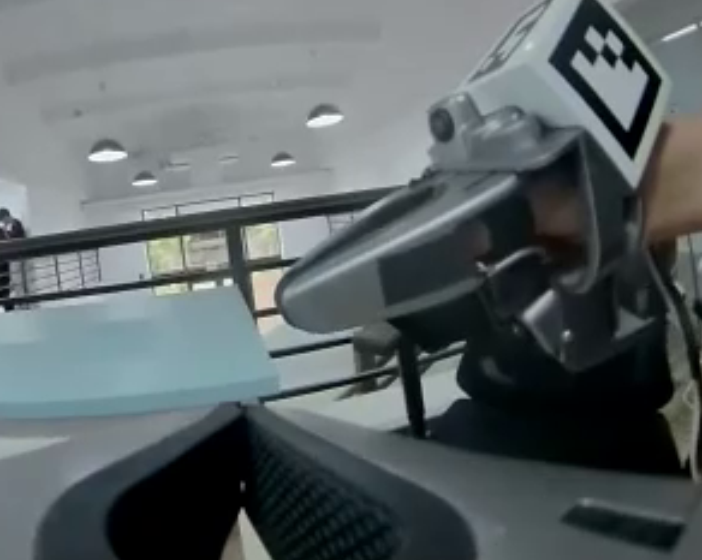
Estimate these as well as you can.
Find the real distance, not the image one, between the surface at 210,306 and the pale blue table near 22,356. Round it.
Around 47 cm.
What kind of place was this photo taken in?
It is a large indoor room with a high pale ceiling, hanging lamps and dark railings.
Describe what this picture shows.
A grey gripper device with a black and white patterned cube on it is held up near a pale blue surface, with dark railings, windows and hanging lamps in the room behind.
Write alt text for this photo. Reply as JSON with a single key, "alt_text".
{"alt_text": "A handheld gripper with a black and white marker cube, seen from a low angle in a bright room with railings and hanging lamps"}
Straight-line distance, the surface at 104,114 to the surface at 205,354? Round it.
Around 635 cm.
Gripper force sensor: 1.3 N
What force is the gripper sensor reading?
The gripper force sensor reads 1.3 N.
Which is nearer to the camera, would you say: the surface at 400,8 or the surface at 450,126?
The surface at 450,126.
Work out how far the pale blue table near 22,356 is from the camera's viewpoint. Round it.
Around 49 cm.
